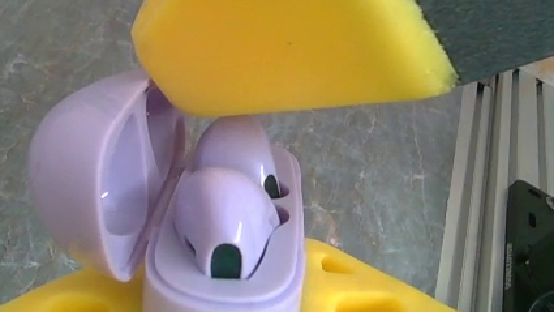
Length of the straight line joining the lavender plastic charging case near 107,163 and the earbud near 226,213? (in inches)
0.6in
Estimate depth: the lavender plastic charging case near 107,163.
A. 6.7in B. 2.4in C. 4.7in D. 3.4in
B.
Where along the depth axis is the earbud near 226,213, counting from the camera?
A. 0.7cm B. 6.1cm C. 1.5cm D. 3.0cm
B.
